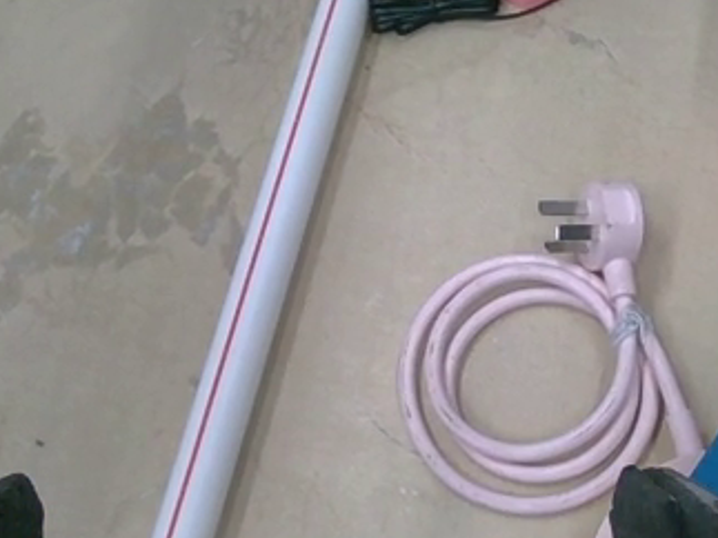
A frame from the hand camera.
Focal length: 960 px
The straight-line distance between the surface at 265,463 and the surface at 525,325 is thirteen centimetres.
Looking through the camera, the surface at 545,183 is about forty-three centimetres away.
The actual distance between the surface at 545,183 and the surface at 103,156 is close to twenty-three centimetres.
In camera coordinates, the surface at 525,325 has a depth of forty centimetres.
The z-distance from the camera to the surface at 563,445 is thirty-seven centimetres.
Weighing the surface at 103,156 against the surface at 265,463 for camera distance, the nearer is the surface at 265,463.
